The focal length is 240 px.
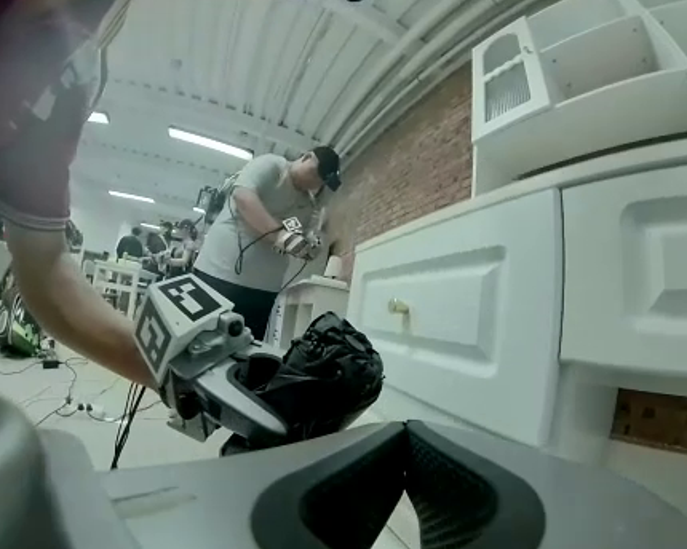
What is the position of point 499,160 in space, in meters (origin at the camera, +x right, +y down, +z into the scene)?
(0.561, -0.460, 0.768)

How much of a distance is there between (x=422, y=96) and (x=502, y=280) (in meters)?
2.314

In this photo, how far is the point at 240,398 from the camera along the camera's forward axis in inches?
7.18

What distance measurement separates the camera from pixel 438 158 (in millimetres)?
1426

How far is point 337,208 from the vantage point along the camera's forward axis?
303.6 cm

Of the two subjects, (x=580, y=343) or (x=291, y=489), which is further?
(x=580, y=343)

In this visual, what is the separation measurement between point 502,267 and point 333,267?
1.996m

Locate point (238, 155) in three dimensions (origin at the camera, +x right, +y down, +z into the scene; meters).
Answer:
(-1.479, -1.629, 3.280)

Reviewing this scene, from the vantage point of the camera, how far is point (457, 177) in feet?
4.010

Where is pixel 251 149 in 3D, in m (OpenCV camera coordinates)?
(-1.276, -1.674, 3.203)

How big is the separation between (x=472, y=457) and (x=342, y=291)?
102.3 cm

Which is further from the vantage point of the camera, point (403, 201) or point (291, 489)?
point (403, 201)

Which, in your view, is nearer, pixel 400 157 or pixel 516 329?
pixel 516 329

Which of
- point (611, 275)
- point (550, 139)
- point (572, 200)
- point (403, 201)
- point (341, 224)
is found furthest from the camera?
point (341, 224)

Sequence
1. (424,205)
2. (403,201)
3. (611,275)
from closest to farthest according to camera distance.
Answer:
(611,275)
(424,205)
(403,201)

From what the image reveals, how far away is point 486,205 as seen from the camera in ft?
0.731

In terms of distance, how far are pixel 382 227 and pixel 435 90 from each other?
4.040 ft

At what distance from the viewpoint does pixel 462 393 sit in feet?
0.654

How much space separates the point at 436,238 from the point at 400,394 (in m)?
0.214

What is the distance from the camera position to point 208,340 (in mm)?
224

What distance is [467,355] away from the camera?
20.7 centimetres

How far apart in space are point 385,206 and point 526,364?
1879 mm

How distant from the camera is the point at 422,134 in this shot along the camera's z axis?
5.466 ft
